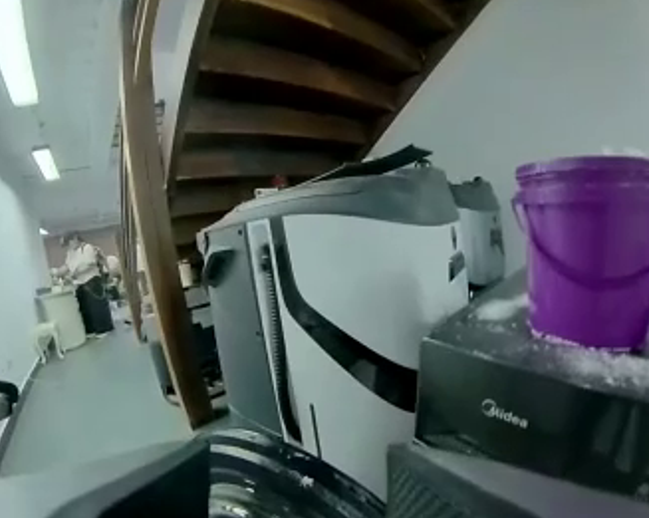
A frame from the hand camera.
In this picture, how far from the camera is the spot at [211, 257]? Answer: Around 71 cm
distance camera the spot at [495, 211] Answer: Around 118 cm
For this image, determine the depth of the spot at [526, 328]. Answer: Around 29 cm
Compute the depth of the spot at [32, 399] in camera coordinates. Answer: Around 171 cm
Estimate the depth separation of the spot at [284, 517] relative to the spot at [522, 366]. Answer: Around 8 cm
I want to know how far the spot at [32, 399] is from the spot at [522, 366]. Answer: Around 325 cm
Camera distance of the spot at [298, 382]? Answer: Around 62 cm
